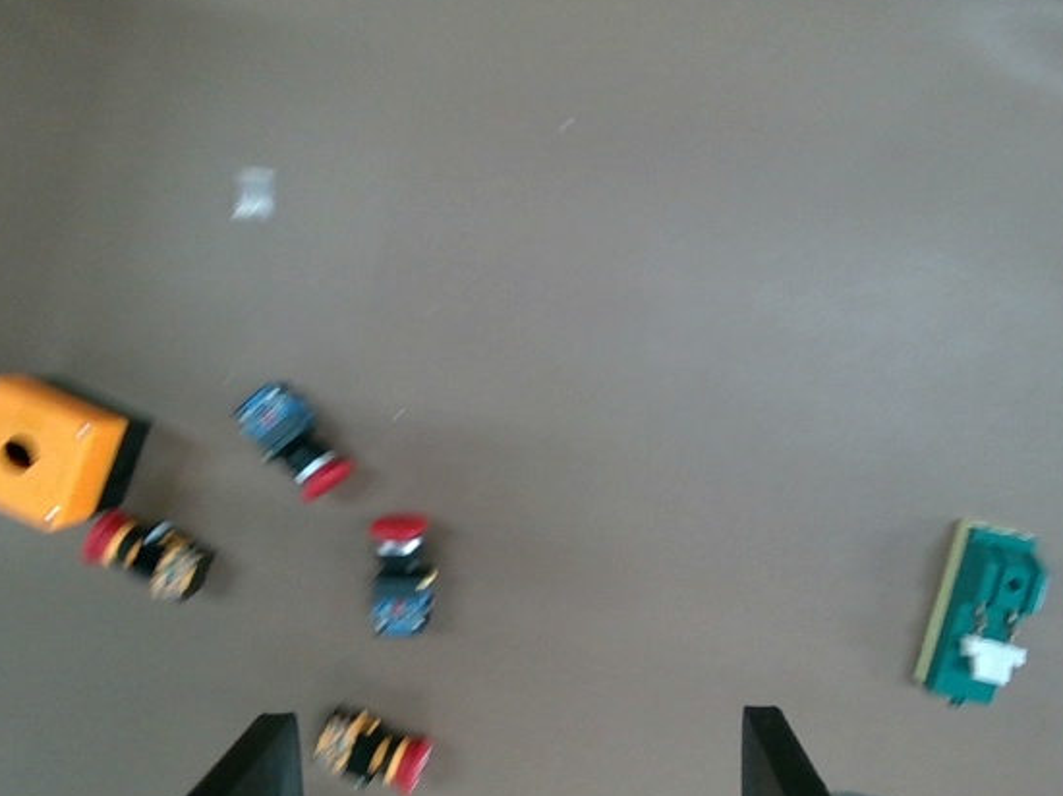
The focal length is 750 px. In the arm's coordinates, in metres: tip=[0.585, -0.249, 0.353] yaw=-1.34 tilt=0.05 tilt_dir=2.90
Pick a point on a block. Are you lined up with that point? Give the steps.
Block: at (39, 454)
Spot straight below the gripper: (570, 463)
Error right in the picture ≈ -0.329 m
Error up in the picture ≈ 0.021 m
Picture right, in the arm's axes = (cos(yaw), sin(yaw)) = (cos(-1.34), sin(-1.34)) = (0.229, -0.973)
Picture up, in the arm's axes = (-sin(yaw), cos(yaw)) = (0.973, 0.229)
Move = error right × picture right + error up × picture up = -0.329 × (0.229, -0.973) + 0.021 × (0.973, 0.229) = (-0.055, 0.325) m
Target = tip + move = (0.585, -0.249) + (-0.055, 0.325) = (0.530, 0.076) m
Distance to move = √((-0.055)² + 0.325²) = 0.330 m
Lined up (within 0.02 m)? 0.330 ≥ 0.02, so no
